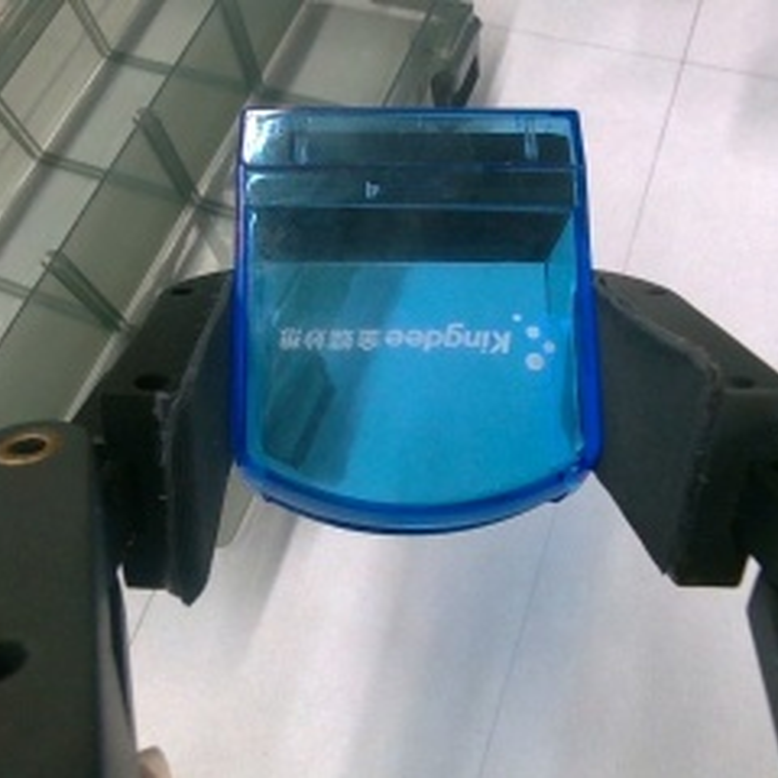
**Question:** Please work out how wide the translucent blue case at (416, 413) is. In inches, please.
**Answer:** 2.0 inches

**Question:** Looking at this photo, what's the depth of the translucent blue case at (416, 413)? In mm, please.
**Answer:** 98 millimetres

